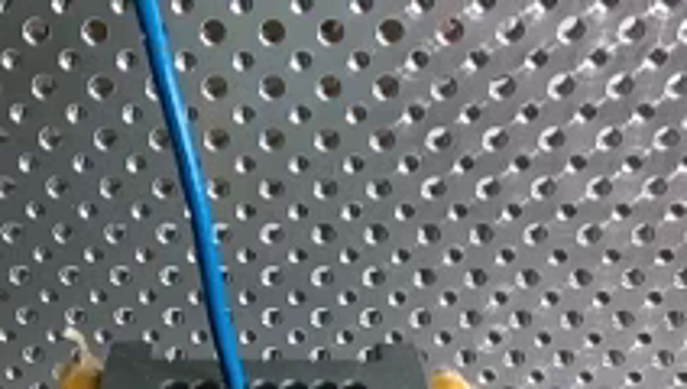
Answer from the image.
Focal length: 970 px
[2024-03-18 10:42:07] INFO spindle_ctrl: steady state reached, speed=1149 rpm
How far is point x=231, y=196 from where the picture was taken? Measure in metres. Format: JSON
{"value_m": 0.354}
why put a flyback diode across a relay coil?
It gives the coil current a safe path at switch-off, so the voltage spike doesn't damage the driver.
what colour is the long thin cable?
Bright blue
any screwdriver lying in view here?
No, there's no screwdriver in view.
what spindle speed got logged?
1149 rpm
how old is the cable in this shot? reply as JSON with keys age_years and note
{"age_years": null, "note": "can't tell the cable's age from a photo"}
